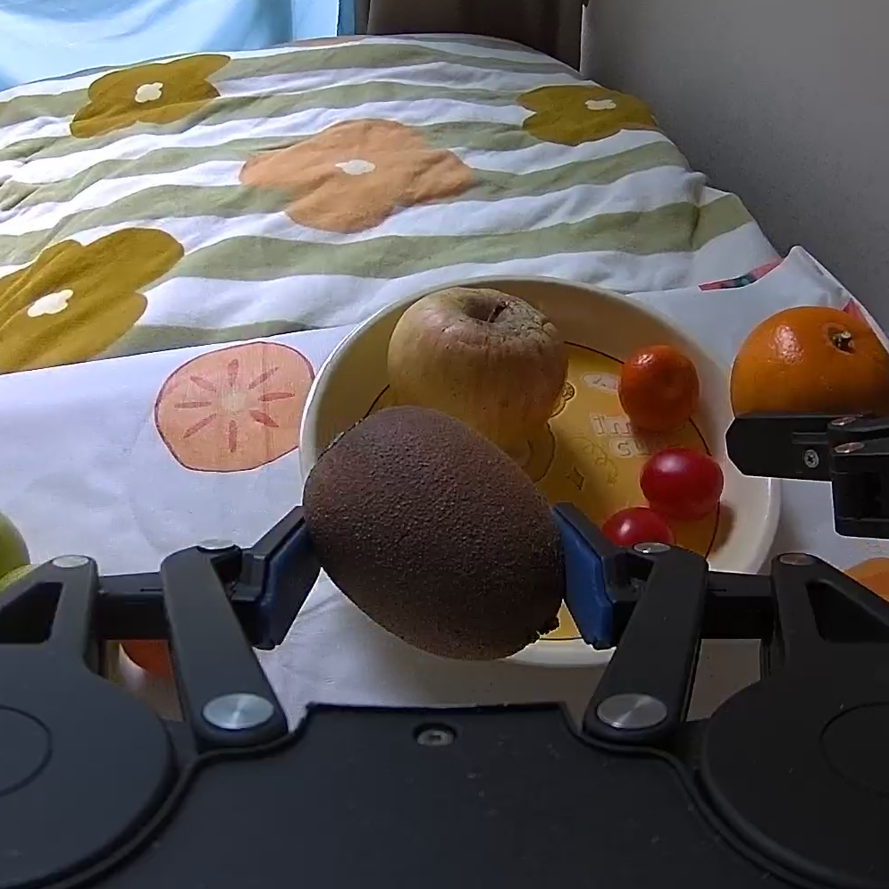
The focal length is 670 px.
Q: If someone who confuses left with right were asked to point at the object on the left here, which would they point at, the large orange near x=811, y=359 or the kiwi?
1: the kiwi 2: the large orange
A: 2
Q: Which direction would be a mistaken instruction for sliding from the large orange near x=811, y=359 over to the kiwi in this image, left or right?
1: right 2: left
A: 1
